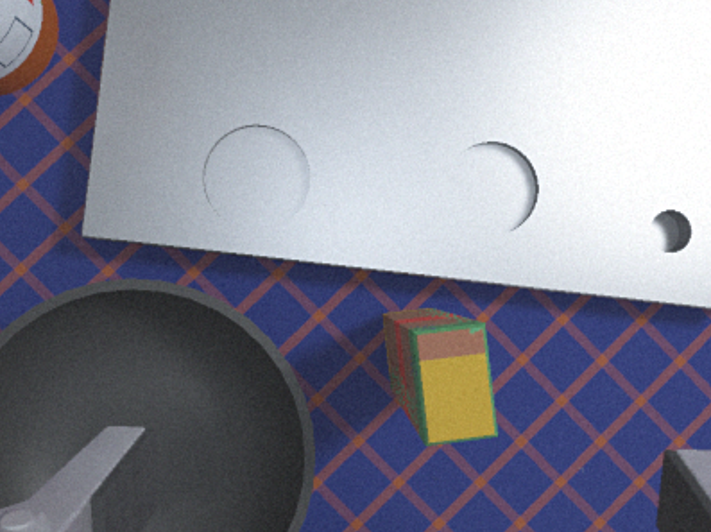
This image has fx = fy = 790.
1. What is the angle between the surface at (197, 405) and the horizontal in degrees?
0 deg
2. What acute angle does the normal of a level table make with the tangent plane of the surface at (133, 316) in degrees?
43 deg
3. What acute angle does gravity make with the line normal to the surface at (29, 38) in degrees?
90 deg
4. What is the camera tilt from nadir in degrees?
3 deg
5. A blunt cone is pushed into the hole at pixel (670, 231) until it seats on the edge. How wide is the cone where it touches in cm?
1.4 cm
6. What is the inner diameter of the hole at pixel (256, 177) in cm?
3.2 cm
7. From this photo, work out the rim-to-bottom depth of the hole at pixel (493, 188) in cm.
0.4 cm
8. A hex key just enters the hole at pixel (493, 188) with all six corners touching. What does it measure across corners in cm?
2.9 cm
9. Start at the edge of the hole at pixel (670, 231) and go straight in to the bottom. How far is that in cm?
0.9 cm
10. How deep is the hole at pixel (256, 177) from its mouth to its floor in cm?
0.3 cm
